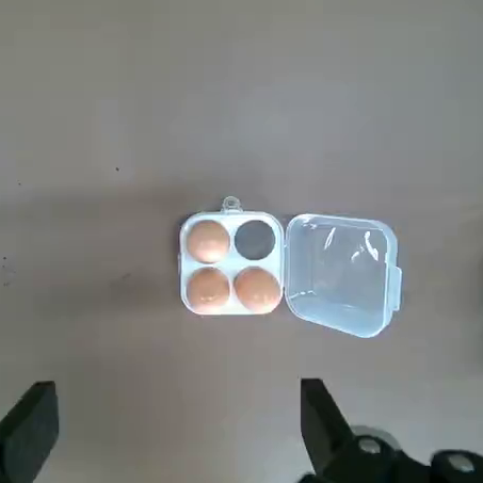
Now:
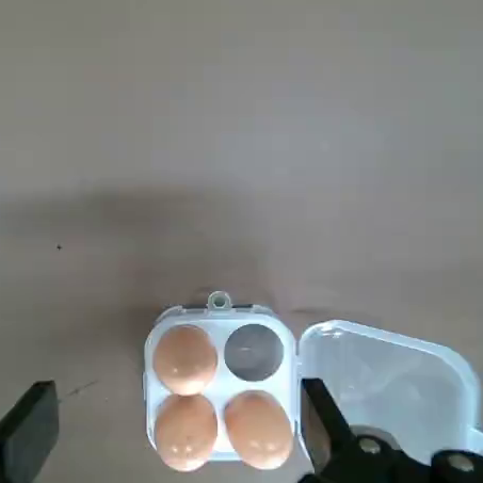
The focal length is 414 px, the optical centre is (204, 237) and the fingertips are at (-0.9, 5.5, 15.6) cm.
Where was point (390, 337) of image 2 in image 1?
[346, 221]
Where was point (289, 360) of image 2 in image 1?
[279, 243]
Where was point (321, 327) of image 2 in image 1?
[301, 219]
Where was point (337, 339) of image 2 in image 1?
[313, 228]
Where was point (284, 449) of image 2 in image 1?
[275, 299]
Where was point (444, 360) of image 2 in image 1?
[378, 230]
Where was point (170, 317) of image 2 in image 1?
[197, 216]
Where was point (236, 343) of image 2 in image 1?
[242, 234]
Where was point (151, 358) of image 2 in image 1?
[185, 242]
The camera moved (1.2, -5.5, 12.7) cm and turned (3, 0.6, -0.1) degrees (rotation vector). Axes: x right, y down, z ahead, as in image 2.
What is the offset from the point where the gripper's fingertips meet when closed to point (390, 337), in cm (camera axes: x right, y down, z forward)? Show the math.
In image 1: (346, 221)
Lens distortion: small
Corrected for the turn = (346, 221) rotated by (-3, -0.6, 0.1) degrees = (341, 243)
Disparity in y = 243 − 337 = -94 px
Pixels from centre = 243 − 237 = 6 px
Depth = (focal length × move down − pixels from centre × move ahead) / disparity = (414 × (-5.5) − 6 × 12.7) / (-94) = (-2277 − 76.2) / (-94) = -2353.2 / (-94) = 25.0 cm
Right of the camera = (x − centre x) × depth / focal length = (390 − 204) × 25.0 / 414 = 11.2 cm
Down from the camera = (y − centre y) × depth / focal length = (337 − 237) × 25.0 / 414 = 6.0 cm
Offset = (right, down, depth) − fingertips = (11.2, 6.0, 25.0) − (-0.9, 5.5, 15.6) = (12.1, 0.5, 9.4) cm
Is that point where the fingertips would close? no
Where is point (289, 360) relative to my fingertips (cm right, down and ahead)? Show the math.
In image 1: (279, 243)
Lens distortion: small
Corrected for the turn = (279, 243) rotated by (-3, -0.6, 0.1) degrees = (275, 265)
Disparity in y = 265 − 360 = -95 px
Pixels from centre = 265 − 237 = 28 px
Depth = (focal length × move down − pixels from centre × move ahead) / disparity = (414 × (-5.5) − 28 × 12.7) / (-95) = (-2277 − 355.6) / (-95) = -2632.6 / (-95) = 27.7 cm
Right of the camera = (x − centre x) × depth / focal length = (289 − 204) × 27.7 / 414 = 5.7 cm
Down from the camera = (y − centre y) × depth / focal length = (360 − 237) × 27.7 / 414 = 8.2 cm
Offset = (right, down, depth) − fingertips = (5.7, 8.2, 27.7) − (-0.9, 5.5, 15.6) = (6.6, 2.7, 12.1) cm
Is that point where the fingertips would close? no
